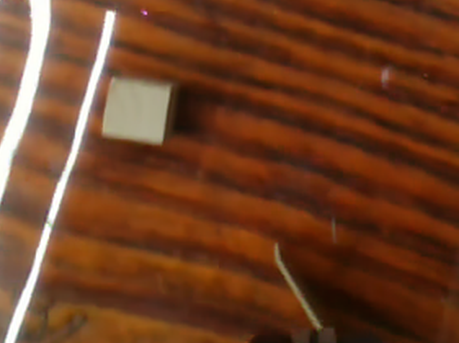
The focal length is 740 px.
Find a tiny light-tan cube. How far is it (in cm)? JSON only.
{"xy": [139, 102], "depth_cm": 36.2}
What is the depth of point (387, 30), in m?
0.38
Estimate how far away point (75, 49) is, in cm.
38.9
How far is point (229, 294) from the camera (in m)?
0.40
